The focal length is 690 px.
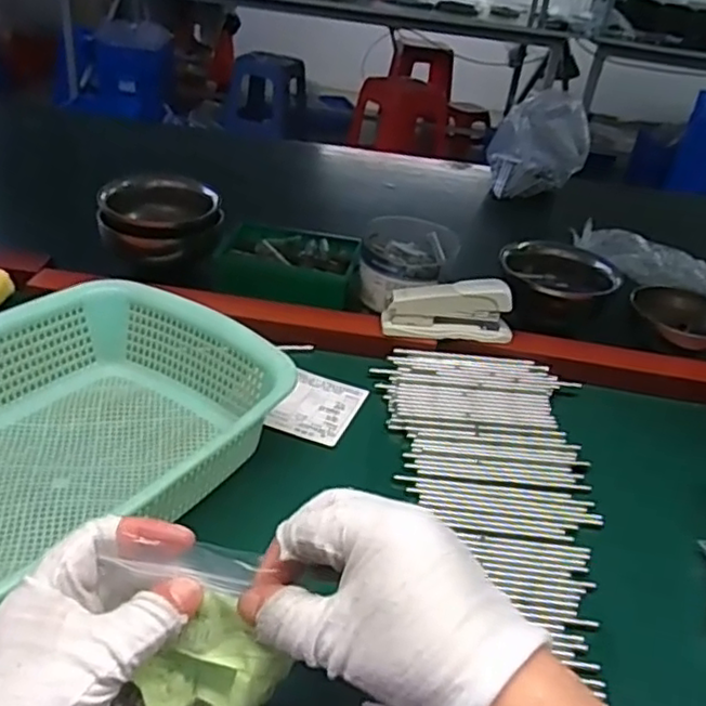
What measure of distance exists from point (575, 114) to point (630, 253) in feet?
0.791

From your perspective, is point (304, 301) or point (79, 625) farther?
point (304, 301)

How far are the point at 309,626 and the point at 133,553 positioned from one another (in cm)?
9.0

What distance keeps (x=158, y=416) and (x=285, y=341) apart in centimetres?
16.6

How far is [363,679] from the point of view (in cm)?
26.4

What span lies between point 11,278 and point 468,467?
478 millimetres

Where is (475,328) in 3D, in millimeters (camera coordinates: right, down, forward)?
(119, -24, 668)

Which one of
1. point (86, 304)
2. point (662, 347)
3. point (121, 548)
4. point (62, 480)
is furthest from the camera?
point (662, 347)

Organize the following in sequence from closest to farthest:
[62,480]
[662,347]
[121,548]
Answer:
[121,548]
[62,480]
[662,347]

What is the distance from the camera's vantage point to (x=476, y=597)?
0.890 feet

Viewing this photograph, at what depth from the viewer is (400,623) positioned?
0.260 meters

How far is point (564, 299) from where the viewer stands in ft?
2.346

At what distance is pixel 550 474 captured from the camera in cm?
54.9

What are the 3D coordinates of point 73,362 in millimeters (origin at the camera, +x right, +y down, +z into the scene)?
(-231, 8, 571)

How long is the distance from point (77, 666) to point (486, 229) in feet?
3.370

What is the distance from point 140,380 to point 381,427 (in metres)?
0.210

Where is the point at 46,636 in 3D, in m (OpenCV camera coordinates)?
(-0.123, 0.113, 0.276)

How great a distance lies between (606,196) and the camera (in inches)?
42.35

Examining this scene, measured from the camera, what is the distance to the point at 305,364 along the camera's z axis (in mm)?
653

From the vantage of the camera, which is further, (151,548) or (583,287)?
(583,287)

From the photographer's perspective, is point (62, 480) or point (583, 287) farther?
point (583, 287)

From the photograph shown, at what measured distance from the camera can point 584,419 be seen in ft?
2.047

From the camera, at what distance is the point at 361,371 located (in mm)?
639
